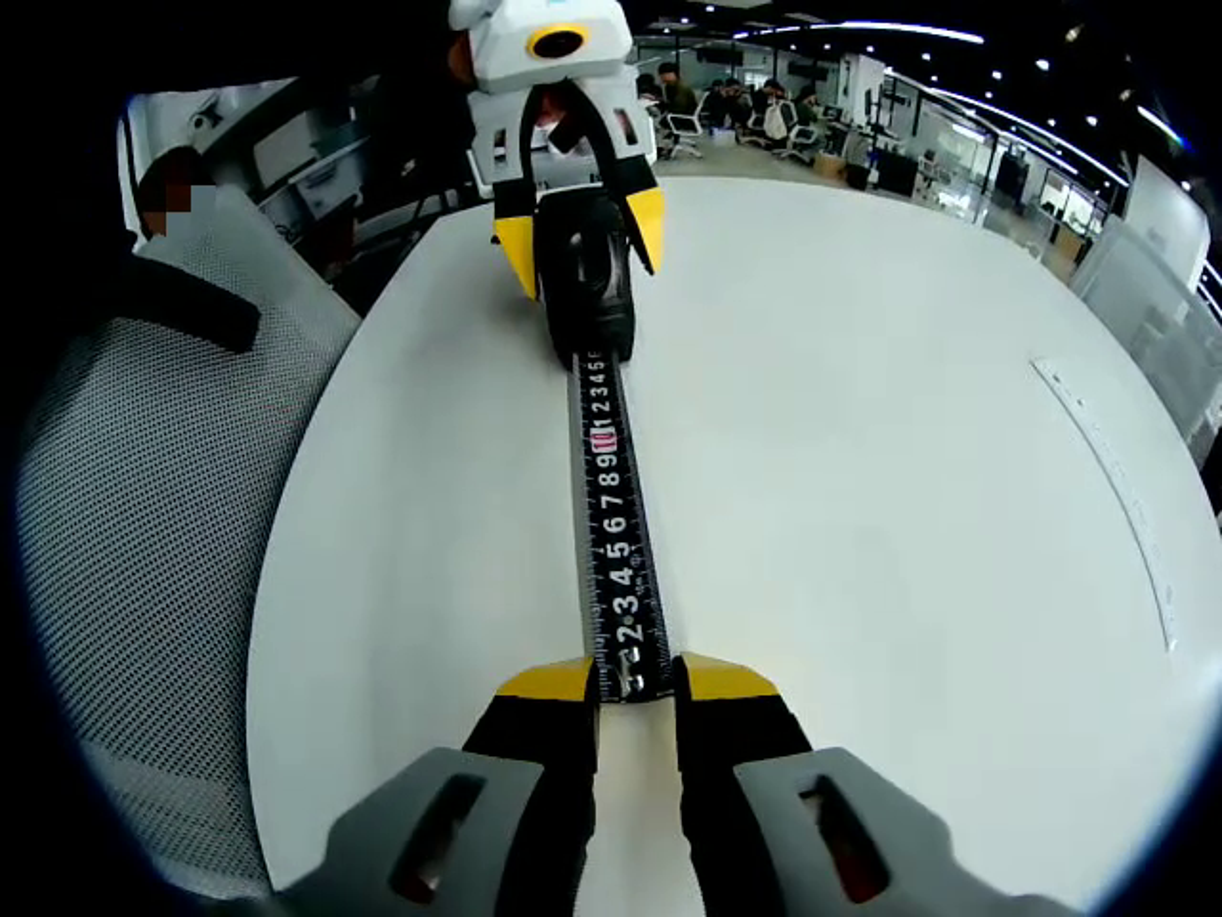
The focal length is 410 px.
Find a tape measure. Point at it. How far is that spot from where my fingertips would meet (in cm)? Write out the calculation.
Where the fingertips would meet: pixel (636, 655), depth ≈ 12.5 cm
Tape measure: pixel (625, 621), depth ≈ 12.0 cm
Forward = object depth − fingertip depth = 12.0 − 12.5 = -0.5 cm
Right of the fingertips ≈ -0.4 cm
Down from the fingertips ≈ -1.5 cm
Total distance = √(forward² + right² + down²) = √((-0.5)² + (-0.4)² + (-1.5)²) = 1.6 cm
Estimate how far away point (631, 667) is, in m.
0.11
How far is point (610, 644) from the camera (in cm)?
11.5
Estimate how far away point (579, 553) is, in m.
0.15
